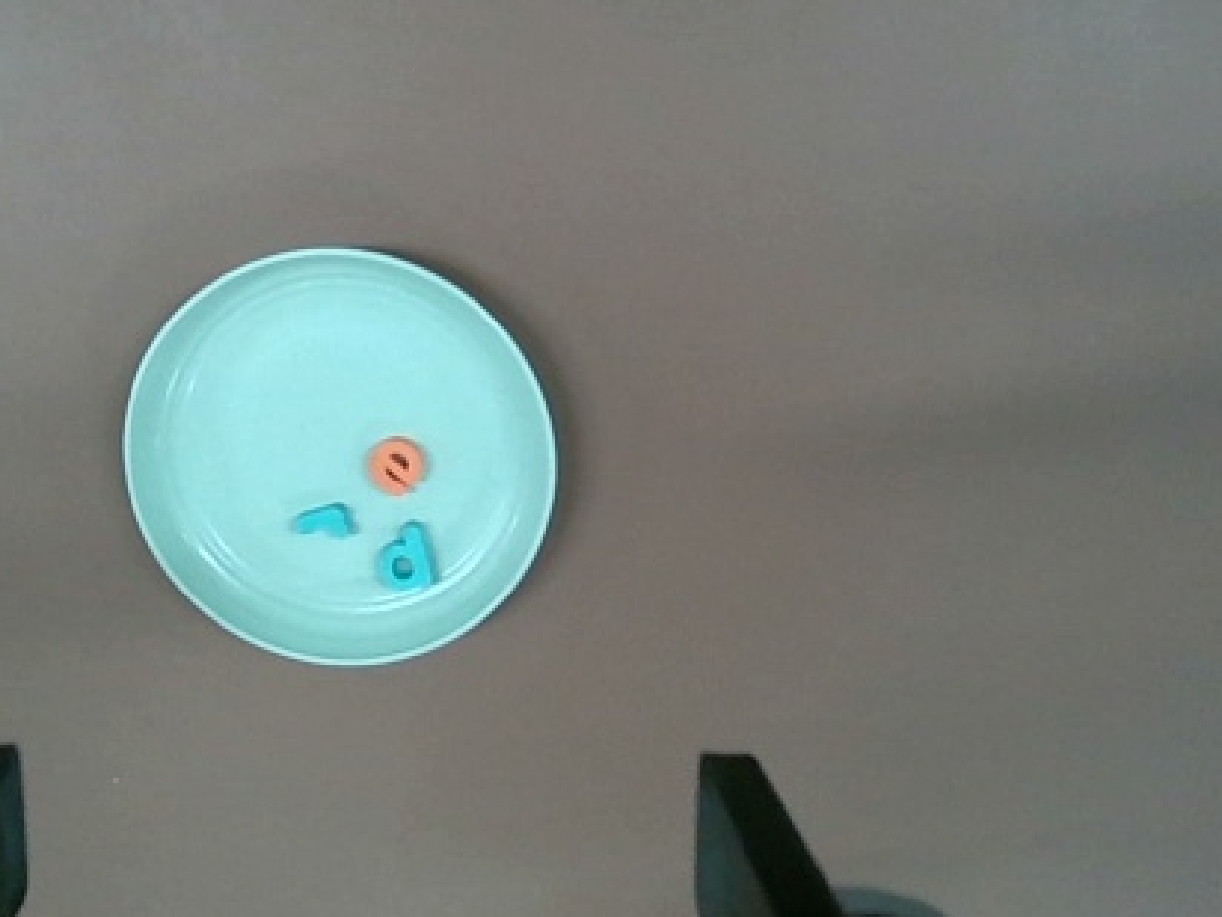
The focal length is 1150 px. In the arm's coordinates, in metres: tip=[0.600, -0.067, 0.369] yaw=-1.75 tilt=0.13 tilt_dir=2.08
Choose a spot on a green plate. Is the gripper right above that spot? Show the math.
Green plate: at (262, 384)
Spot straight below the gripper: (496, 337)
Gap right in the image ≈ -0.110 m
Gap up in the image ≈ -0.026 m
Image right, in the arm's axes = (cos(yaw), sin(yaw)) = (cos(-1.75), sin(-1.75)) = (-0.178, -0.984)
Image up, in the arm's axes = (-sin(yaw), cos(yaw)) = (0.984, -0.178)
Move = gap right × image right + gap up × image up = -0.110 × (-0.178, -0.984) + (-0.026) × (0.984, -0.178) = (-0.006, 0.113) m
Goal = tip + move = (0.600, -0.067) + (-0.006, 0.113) = (0.594, 0.046) m
Length of the move = √((-0.006)² + 0.113²) = 0.113 m
Lined up (within 0.02 m)? 0.113 ≥ 0.02, so no
